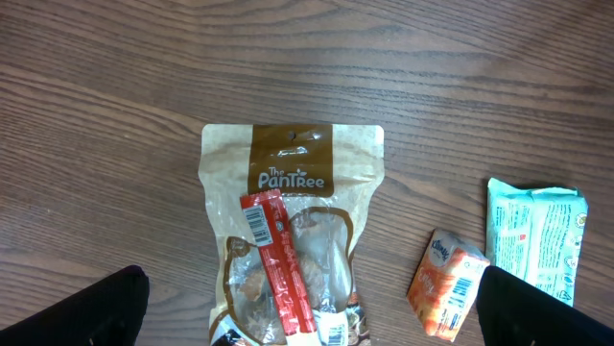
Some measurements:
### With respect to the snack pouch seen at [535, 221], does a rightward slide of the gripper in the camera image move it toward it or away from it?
Toward it

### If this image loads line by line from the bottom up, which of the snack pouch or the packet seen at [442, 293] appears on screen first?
The packet

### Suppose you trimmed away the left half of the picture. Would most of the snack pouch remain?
Yes

